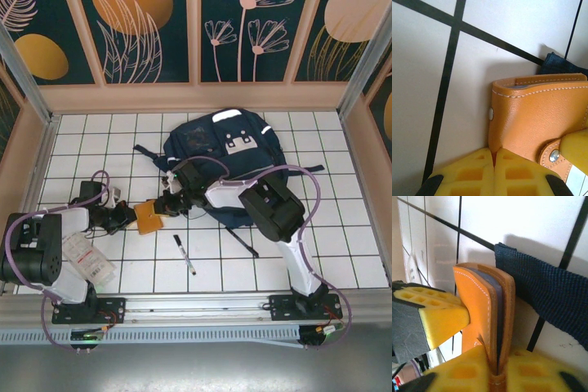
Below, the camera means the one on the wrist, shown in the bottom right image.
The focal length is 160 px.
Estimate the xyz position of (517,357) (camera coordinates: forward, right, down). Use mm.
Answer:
(74, 13, 30)

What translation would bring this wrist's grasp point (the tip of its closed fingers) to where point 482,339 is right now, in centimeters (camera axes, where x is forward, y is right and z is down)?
(0.5, -0.8, -0.7)

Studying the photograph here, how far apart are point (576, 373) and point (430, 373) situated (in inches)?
2.43

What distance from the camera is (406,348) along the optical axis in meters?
0.12

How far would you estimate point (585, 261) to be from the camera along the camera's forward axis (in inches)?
2.29

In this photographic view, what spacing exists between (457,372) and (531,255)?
6.3cm

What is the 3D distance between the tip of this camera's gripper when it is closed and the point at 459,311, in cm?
4.7

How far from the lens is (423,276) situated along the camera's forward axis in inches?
10.60

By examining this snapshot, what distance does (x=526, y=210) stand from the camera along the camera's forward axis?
76mm

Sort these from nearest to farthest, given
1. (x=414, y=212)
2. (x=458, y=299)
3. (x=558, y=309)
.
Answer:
(x=558, y=309), (x=458, y=299), (x=414, y=212)

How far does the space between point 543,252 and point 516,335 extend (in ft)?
0.17

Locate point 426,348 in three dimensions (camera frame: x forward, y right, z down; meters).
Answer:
(0.122, -0.048, 0.041)

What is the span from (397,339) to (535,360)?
0.11 m

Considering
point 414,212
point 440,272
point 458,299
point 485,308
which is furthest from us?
point 414,212

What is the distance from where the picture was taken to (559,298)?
0.206 feet

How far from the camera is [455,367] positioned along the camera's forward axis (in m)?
0.07

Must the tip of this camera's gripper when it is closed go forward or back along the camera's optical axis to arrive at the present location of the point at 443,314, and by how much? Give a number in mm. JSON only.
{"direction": "forward", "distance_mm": 27}

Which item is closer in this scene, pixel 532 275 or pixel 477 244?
pixel 532 275

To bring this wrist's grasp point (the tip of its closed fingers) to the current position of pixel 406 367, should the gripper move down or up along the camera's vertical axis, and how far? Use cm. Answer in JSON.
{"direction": "down", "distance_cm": 21.9}

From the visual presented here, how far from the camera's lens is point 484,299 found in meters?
0.08

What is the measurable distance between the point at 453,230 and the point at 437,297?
0.201ft

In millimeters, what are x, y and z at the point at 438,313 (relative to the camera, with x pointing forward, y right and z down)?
(118, -37, 14)

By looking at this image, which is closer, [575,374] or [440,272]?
[575,374]

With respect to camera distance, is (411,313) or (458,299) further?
(458,299)

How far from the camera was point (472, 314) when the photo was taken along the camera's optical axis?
114 mm

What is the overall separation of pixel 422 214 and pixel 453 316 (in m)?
0.17

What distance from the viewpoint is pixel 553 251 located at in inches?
2.69
